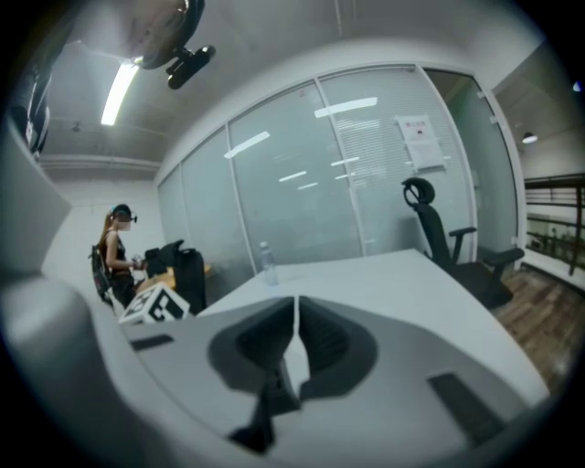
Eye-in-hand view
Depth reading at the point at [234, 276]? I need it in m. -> 1.543m
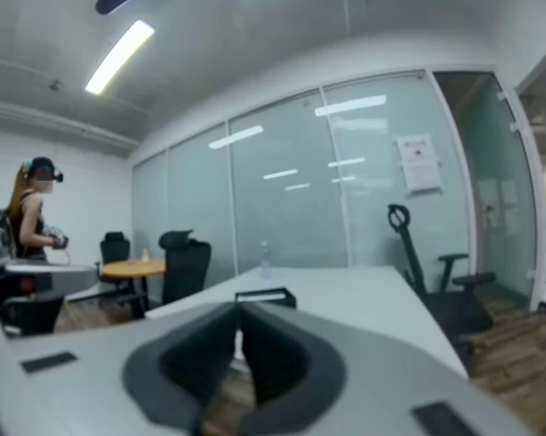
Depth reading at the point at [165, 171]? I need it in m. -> 2.285m
